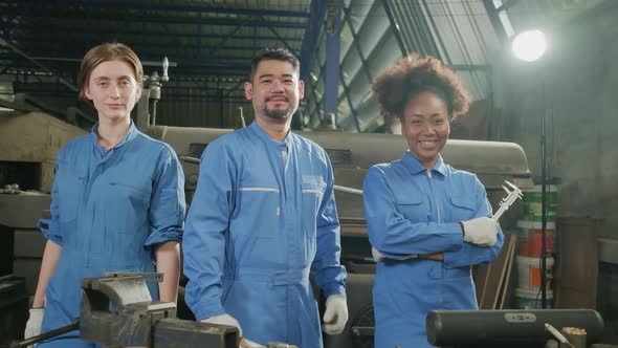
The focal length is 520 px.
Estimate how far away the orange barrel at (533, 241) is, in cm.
311.1
